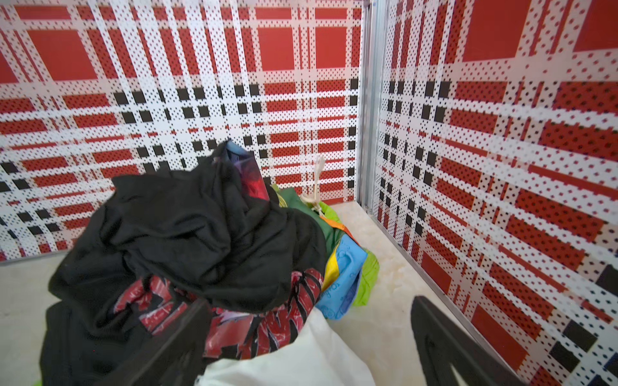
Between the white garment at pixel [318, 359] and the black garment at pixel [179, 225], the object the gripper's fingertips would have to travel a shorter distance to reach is the black garment.
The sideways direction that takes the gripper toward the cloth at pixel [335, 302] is right.
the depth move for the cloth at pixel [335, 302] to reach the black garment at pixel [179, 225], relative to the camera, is closer
